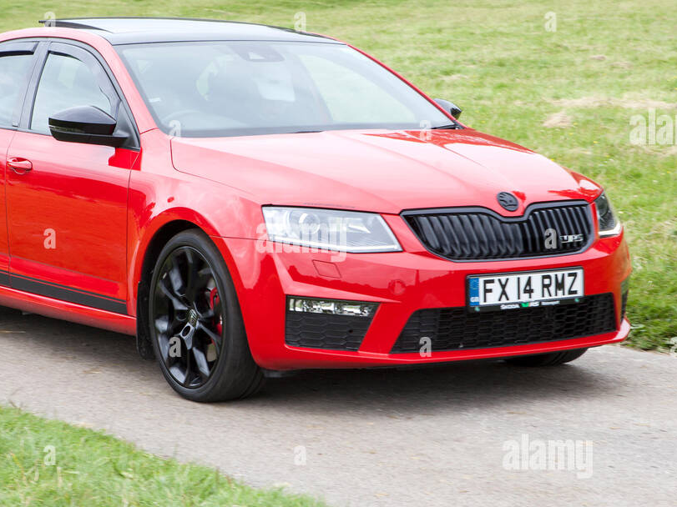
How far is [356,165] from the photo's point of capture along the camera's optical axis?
19.6 feet

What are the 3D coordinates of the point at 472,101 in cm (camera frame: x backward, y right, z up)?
(-1894, 186, 211)

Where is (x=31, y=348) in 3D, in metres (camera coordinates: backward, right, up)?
(-7.42, -1.69, -0.52)

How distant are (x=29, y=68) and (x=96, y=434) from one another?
2.76 metres

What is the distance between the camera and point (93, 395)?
6292 mm

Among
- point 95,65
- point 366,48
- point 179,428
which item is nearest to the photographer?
point 179,428

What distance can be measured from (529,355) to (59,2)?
141 ft

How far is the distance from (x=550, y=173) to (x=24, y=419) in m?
2.63

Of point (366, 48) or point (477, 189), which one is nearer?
point (477, 189)

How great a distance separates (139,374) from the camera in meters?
6.77

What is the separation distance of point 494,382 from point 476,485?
176 centimetres

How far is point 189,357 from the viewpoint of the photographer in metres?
6.18

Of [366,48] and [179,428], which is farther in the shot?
[366,48]

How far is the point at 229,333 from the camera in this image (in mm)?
5871

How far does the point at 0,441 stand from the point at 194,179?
1.53 metres

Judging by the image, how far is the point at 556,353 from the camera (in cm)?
682

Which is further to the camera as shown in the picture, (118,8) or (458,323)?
(118,8)

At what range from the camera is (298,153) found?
6.12 m

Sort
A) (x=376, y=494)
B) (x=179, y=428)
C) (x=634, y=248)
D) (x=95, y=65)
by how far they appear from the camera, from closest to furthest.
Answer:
(x=376, y=494), (x=179, y=428), (x=95, y=65), (x=634, y=248)

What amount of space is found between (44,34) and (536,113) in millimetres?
10660

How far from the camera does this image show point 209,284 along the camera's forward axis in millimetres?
6071

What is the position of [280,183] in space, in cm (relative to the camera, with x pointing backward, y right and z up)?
(-582, -25, 30)

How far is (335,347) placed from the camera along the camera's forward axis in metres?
5.73
